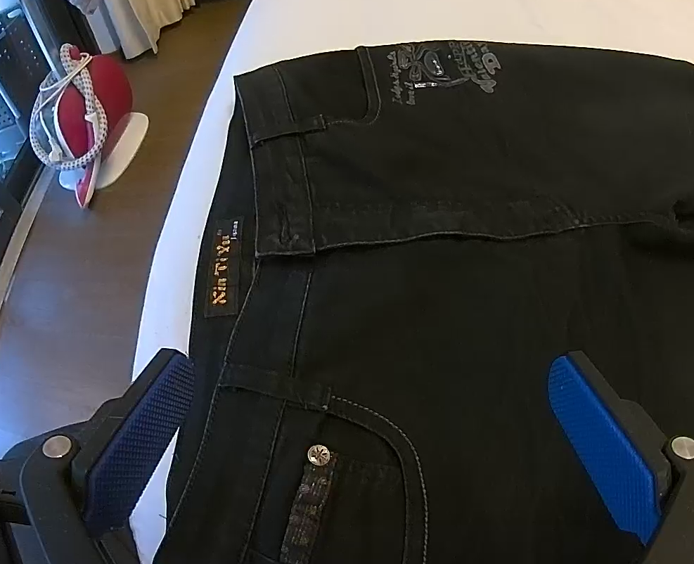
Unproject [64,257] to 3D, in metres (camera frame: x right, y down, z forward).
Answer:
(-0.941, -0.058, 1.222)

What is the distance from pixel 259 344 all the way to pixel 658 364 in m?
0.36

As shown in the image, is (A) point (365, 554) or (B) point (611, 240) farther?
(B) point (611, 240)

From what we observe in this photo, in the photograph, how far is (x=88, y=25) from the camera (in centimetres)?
148.3

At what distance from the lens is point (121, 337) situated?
107.6cm

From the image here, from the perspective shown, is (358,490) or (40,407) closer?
(358,490)

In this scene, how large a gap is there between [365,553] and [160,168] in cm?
135.8

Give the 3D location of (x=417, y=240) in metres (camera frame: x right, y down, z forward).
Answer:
(0.066, -0.038, 0.402)

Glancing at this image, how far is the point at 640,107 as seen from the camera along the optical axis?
481 millimetres

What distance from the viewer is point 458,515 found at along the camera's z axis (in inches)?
11.10

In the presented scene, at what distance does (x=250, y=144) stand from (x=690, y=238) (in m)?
0.51

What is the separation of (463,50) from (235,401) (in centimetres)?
54.2

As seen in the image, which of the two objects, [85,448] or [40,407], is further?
[40,407]

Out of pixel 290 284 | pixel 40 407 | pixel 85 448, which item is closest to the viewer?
pixel 85 448

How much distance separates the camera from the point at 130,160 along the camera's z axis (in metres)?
1.35

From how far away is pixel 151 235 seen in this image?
1.21m

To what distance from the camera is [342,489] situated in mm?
296

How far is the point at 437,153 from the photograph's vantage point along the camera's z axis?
0.46 m

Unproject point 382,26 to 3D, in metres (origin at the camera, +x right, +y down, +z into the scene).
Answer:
(0.056, -0.425, 0.634)

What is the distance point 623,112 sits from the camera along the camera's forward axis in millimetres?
480

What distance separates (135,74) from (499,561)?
6.838 ft

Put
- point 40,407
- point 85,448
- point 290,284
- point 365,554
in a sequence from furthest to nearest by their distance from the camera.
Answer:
point 40,407, point 290,284, point 365,554, point 85,448

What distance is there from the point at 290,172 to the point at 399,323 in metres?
0.20
